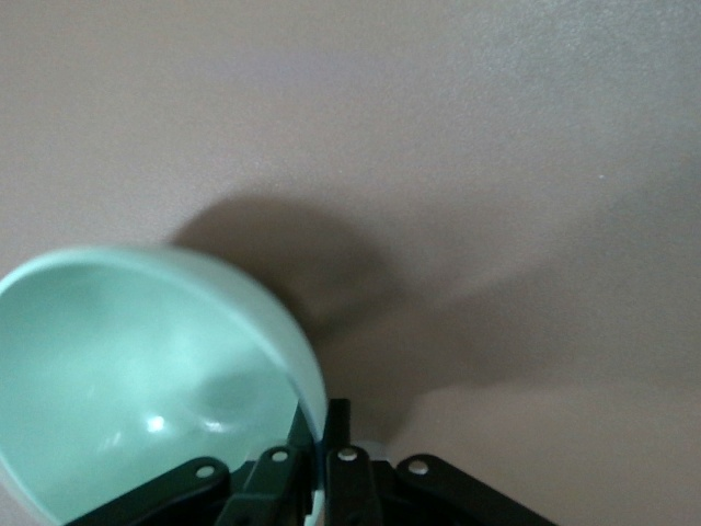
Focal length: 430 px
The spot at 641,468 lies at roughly 6.7 in from the camera.
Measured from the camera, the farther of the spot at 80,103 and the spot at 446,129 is the spot at 80,103.
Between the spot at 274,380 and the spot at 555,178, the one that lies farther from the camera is the spot at 274,380.
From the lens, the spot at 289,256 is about 7.0 in away.
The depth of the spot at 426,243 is 6.5 in.
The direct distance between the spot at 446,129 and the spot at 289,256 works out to 3.1 in.
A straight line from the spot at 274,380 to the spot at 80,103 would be 5.6 in long.
